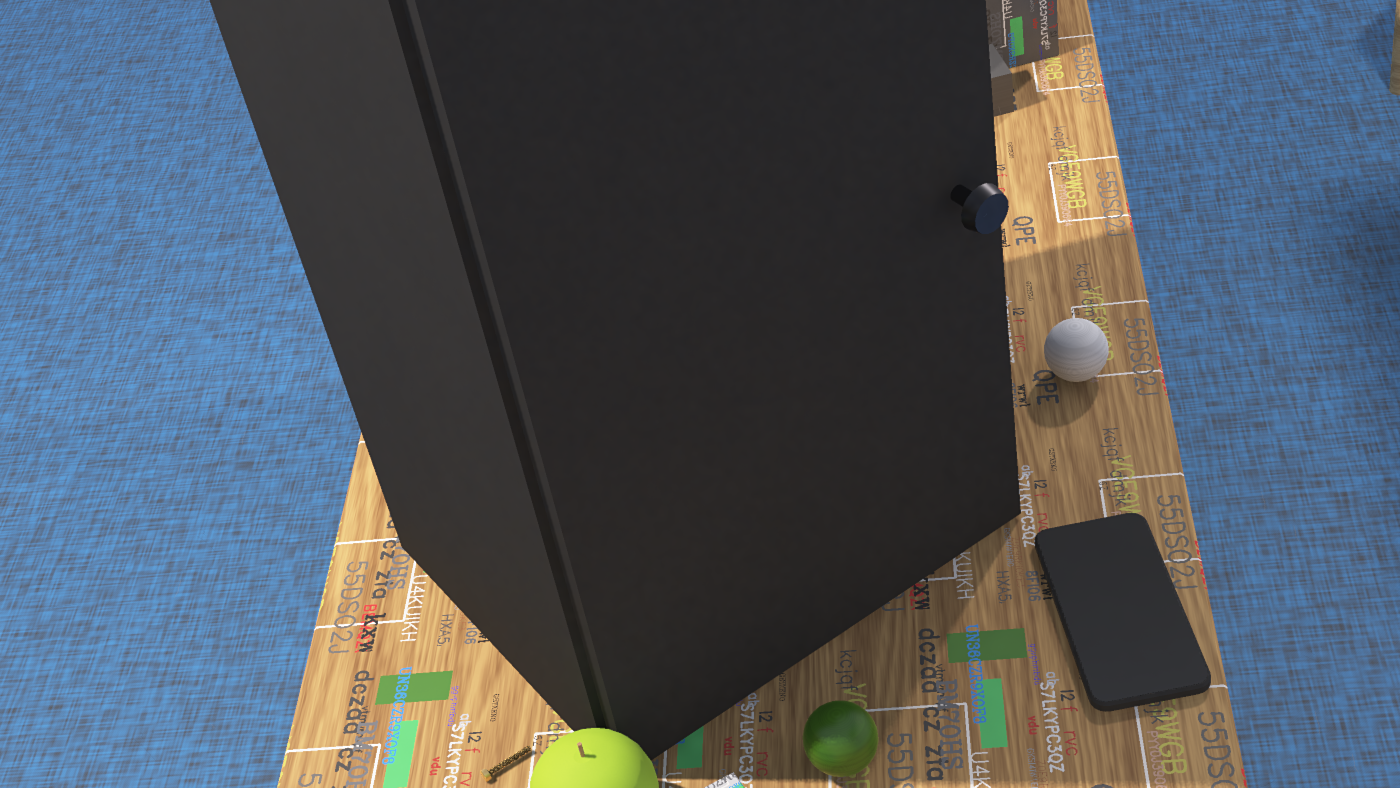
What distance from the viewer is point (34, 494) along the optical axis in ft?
8.76

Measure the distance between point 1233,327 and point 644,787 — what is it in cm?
162.6

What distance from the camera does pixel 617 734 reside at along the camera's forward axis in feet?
3.74

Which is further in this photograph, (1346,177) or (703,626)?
(1346,177)

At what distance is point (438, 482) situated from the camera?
1.20 meters

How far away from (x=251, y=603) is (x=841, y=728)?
1.45m

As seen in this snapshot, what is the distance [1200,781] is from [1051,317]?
0.41 metres

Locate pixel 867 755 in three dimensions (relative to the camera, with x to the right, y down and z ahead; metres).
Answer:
(0.094, 0.202, 1.145)

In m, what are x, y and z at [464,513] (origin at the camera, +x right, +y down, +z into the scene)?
(-0.136, 0.069, 1.180)

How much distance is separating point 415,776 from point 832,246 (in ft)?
1.35

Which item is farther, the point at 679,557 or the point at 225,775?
the point at 225,775

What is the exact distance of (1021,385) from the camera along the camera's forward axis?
4.562 feet

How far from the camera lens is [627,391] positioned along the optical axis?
1.03m

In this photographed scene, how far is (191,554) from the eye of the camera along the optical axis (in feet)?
8.32

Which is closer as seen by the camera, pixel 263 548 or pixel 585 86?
pixel 585 86

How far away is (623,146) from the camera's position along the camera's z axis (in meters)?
0.96

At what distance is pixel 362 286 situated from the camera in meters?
1.12
